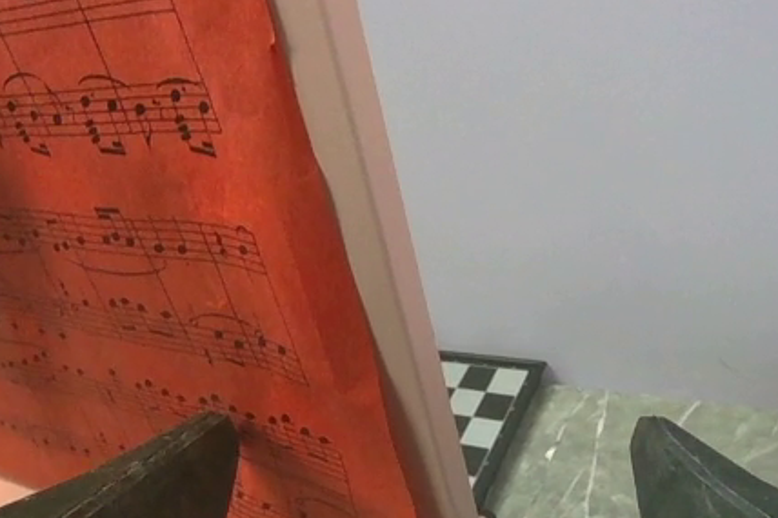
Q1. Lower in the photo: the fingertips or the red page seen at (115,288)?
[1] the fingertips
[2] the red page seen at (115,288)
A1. [1] the fingertips

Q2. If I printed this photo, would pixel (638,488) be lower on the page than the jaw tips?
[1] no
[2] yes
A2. [2] yes

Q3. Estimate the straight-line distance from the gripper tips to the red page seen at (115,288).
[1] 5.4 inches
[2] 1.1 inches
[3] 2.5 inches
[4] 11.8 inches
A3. [3] 2.5 inches

